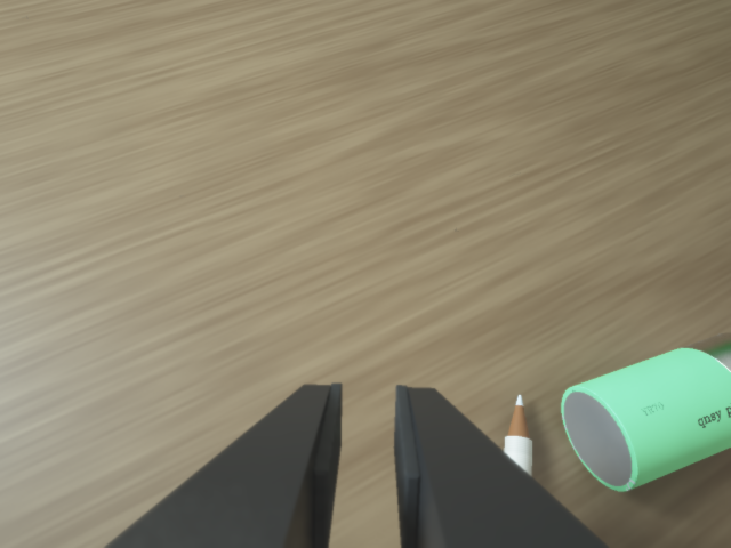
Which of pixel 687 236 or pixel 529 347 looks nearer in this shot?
pixel 529 347

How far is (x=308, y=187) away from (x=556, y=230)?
0.109 m

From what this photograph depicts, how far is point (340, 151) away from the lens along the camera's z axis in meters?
0.222

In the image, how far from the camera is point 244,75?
241mm

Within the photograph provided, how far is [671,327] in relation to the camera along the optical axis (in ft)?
0.627

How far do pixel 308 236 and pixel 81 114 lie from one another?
12.3 cm

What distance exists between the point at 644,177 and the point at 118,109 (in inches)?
9.78

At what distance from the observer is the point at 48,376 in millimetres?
165

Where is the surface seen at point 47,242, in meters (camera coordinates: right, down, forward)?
(-0.125, -0.012, 0.190)

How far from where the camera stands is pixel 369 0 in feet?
0.911

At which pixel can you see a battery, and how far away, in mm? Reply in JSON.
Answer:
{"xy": [652, 414], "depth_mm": 140}

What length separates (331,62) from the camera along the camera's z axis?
0.251 m

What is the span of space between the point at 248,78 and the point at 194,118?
0.036 metres

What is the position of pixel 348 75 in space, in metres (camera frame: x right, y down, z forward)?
(-0.008, -0.101, 0.247)

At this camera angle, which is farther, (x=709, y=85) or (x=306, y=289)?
(x=709, y=85)

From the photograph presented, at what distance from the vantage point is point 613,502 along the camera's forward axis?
15.9 cm

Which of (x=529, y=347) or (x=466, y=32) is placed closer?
(x=529, y=347)

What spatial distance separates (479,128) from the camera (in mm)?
235
